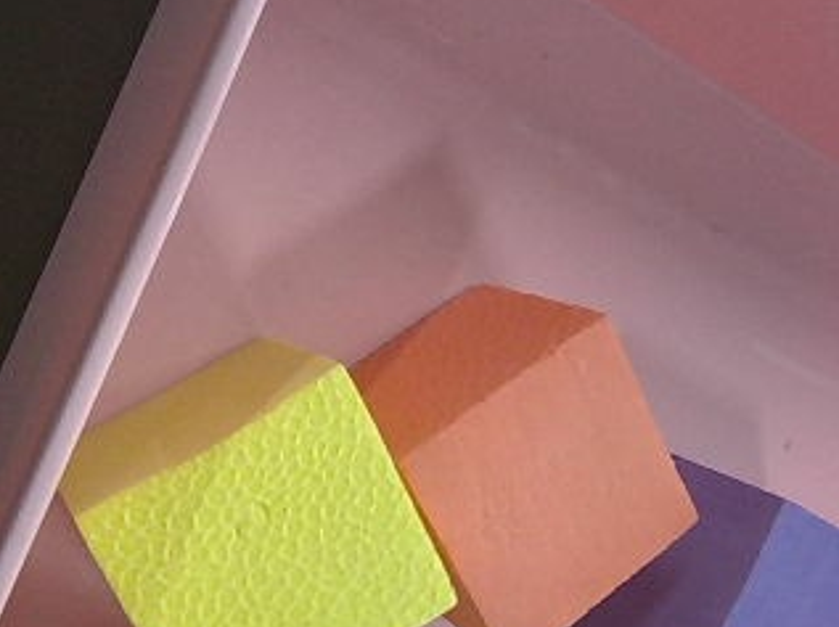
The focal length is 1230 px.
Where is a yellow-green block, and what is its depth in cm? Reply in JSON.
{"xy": [252, 530], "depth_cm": 24.9}
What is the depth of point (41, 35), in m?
0.272
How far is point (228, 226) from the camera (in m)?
0.299
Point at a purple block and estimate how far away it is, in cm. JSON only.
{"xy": [758, 625], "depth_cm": 32.0}
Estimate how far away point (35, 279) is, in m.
0.281
